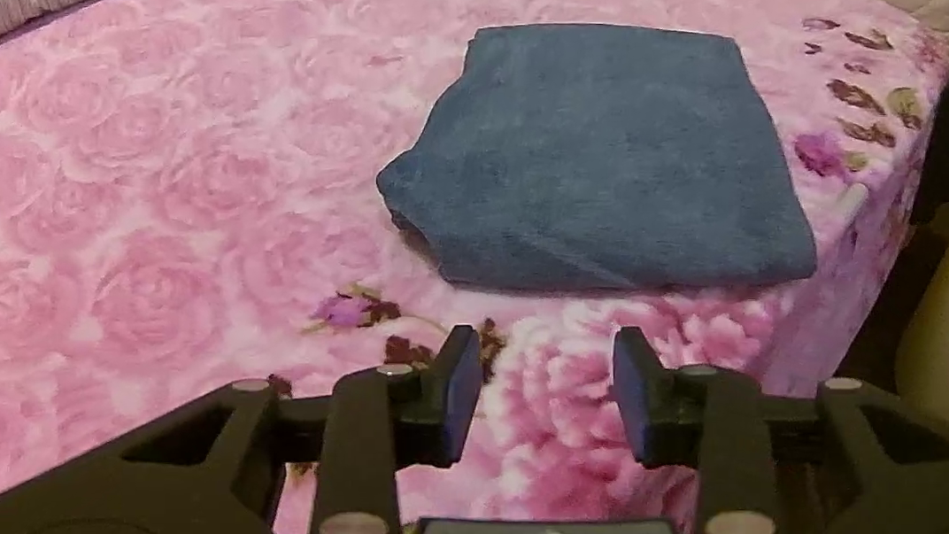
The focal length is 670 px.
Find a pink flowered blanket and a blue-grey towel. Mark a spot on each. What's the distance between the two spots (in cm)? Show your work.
Pink flowered blanket: at (125, 210), depth ≈ 41.3 cm
Blue-grey towel: at (582, 158), depth ≈ 41.3 cm
Offset across the image ≈ 33.5 cm
Depth offset = 41.3 − 41.3 = 0.0 cm
Total distance = √(offset across the image² + depth offset²) = √(33.5² + 0.0²) = 33.5 cm
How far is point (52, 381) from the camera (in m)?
0.30
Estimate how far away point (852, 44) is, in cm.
69.4
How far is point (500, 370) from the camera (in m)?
0.34
